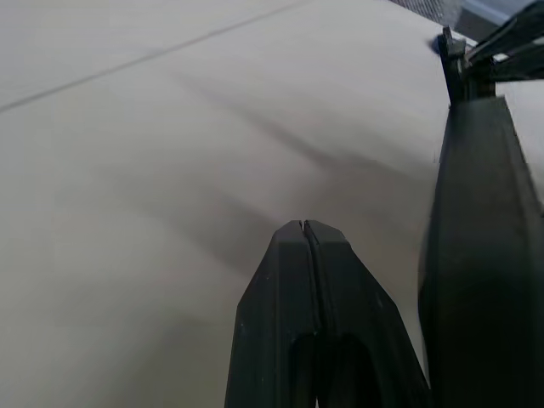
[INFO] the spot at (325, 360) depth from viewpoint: 5.9 centimetres
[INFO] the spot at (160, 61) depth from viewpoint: 22.4 centimetres
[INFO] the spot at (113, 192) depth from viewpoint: 14.3 centimetres
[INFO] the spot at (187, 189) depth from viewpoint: 15.5 centimetres
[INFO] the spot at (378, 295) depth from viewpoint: 6.4 centimetres
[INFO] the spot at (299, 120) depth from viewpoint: 21.9 centimetres
